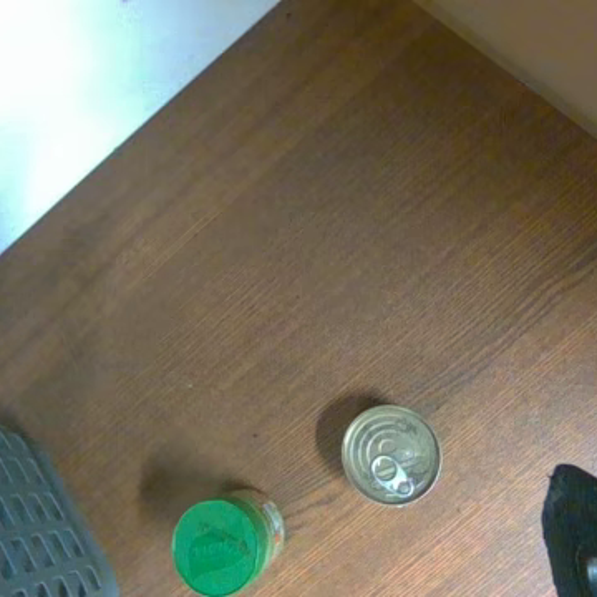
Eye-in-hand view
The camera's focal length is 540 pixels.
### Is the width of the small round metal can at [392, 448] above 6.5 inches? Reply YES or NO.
NO

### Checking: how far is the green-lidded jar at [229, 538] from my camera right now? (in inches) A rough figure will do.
15 inches

